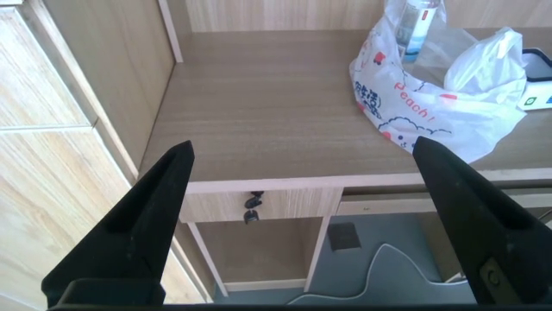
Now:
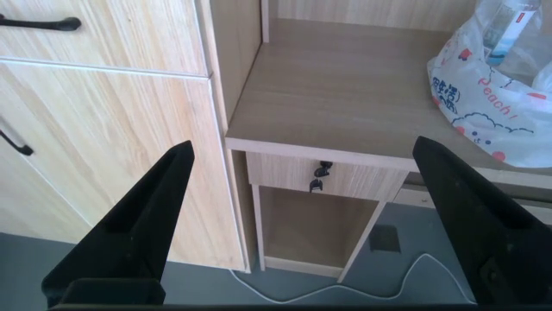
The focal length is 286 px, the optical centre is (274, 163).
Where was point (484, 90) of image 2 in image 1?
[400, 94]
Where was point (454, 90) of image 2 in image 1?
[374, 95]
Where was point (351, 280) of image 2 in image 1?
[317, 286]
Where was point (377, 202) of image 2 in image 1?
[321, 217]
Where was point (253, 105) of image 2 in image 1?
[167, 140]
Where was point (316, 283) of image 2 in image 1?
[283, 297]
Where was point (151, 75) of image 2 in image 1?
[18, 132]
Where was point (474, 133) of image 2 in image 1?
[400, 137]
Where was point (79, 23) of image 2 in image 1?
out of view
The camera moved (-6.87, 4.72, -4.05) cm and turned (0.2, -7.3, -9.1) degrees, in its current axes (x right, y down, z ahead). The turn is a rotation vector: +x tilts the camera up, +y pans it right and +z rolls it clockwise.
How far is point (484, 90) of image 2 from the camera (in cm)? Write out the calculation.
Match in image 1: (400, 94)
Lens distortion: small
Without the rotation = (400, 94) rotated by (-0.2, 7.3, 9.1) degrees = (456, 115)
Parallax in x = 456 - 484 = -28 px
Pixels from centre = 456 - 274 = 182 px
Depth = (focal length * move right - pixels from centre * move ahead) / parallax = (286 * (-6.87) - 182 * (-4.05)) / (-28) = (-1964.82 - (-737.1)) / (-28) = -1227.72 / (-28) = 43.8 cm
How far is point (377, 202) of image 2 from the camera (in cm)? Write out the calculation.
Match in image 1: (321, 217)
Lens distortion: small
Without the rotation = (321, 217) rotated by (-0.2, 7.3, 9.1) degrees = (350, 229)
Parallax in x = 350 - 377 = -27 px
Pixels from centre = 350 - 274 = 76 px
Depth = (focal length * move right - pixels from centre * move ahead) / parallax = (286 * (-6.87) - 76 * (-4.05)) / (-27) = (-1964.82 - (-307.8)) / (-27) = -1657.02 / (-27) = 61.4 cm
